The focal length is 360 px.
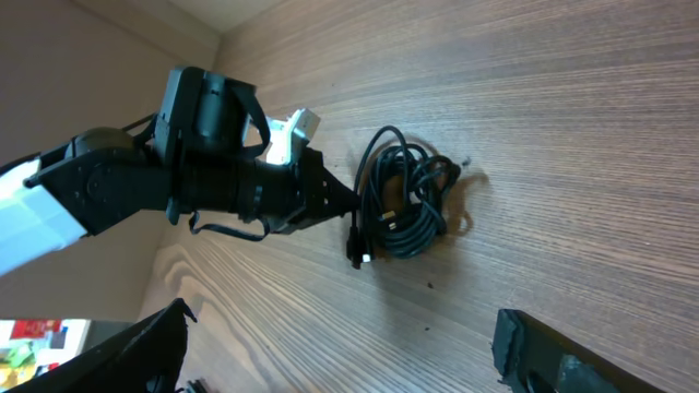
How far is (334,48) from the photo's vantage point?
553 mm

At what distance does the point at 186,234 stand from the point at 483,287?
2.250 ft

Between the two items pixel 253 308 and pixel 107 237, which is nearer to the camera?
pixel 253 308

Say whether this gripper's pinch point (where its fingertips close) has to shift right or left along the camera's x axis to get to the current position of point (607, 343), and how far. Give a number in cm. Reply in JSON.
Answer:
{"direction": "right", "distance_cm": 17.7}

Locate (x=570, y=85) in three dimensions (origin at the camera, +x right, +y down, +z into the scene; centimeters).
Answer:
(18.8, -9.2, 29.3)

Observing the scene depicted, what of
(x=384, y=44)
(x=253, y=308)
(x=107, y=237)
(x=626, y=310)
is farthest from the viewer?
(x=107, y=237)

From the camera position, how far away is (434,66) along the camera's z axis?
0.403m

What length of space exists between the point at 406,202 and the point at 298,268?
20.4 cm

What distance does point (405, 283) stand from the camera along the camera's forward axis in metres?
0.360

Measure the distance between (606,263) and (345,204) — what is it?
0.236 metres

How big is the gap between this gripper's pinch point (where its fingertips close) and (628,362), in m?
0.238

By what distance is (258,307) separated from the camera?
1.748ft

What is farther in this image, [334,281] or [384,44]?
[384,44]

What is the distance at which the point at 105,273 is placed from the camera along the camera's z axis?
83.6 centimetres

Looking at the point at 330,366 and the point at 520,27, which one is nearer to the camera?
the point at 520,27

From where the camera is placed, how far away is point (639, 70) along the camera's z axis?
0.261 metres

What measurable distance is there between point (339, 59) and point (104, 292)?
0.776m

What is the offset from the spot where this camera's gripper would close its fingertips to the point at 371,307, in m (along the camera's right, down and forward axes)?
(0.028, 0.086, 0.288)

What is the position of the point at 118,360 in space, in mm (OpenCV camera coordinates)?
(-43, 31, 66)

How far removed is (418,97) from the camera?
0.408m

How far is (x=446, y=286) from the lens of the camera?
1.079 feet

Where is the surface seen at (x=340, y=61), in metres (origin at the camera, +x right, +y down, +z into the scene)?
(-0.008, -0.203, 0.535)

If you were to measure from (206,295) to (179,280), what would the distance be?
0.481ft

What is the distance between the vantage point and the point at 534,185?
29.5 cm

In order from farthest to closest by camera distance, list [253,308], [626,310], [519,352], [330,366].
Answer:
[253,308], [330,366], [626,310], [519,352]

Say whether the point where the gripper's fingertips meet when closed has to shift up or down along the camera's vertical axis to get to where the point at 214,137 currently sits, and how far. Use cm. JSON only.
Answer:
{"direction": "up", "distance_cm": 8.3}

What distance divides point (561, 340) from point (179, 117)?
28.5cm
